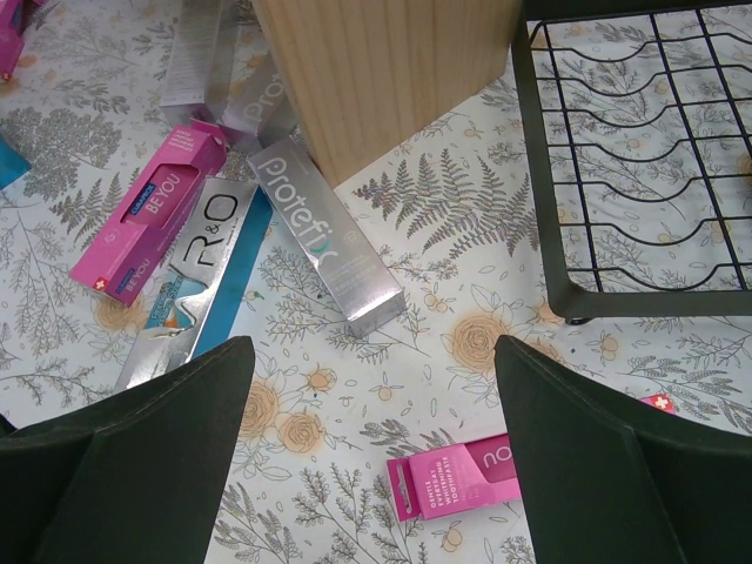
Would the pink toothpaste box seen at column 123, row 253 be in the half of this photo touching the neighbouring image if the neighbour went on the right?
no

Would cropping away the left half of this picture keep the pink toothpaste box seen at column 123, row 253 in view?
no

